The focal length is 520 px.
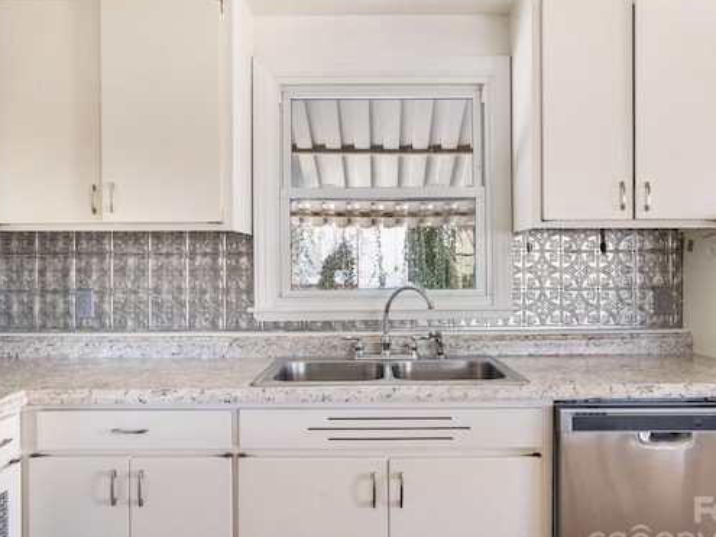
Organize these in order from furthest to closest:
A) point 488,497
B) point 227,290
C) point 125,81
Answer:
point 227,290, point 125,81, point 488,497

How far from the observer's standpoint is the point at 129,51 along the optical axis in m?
1.99

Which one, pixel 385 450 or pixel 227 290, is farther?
pixel 227 290

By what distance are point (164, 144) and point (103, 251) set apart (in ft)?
2.18

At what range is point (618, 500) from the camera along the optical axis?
1628 mm

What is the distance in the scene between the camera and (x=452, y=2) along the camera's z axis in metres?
2.19

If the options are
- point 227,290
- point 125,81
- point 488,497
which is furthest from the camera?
point 227,290

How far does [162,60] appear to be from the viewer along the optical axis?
1994 millimetres

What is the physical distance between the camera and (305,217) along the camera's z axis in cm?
239

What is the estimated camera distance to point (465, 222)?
2358 millimetres

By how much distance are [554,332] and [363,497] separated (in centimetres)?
113

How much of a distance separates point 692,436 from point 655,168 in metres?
0.98

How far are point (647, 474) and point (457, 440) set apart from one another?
1.99 feet

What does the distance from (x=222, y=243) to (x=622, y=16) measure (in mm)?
1858

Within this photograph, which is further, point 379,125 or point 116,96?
point 379,125

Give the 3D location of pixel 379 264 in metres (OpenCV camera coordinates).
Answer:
(0.10, -0.02, 2.37)

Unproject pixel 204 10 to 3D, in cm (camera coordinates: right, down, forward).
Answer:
(-57, -96, 200)

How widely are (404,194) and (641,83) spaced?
1021 mm

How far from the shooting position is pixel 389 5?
87.6 inches

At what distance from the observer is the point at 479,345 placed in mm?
2271

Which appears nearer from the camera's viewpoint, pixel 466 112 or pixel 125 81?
pixel 125 81

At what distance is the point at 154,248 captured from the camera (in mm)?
2359

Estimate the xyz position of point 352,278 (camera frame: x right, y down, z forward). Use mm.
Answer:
(-23, 46, 2376)
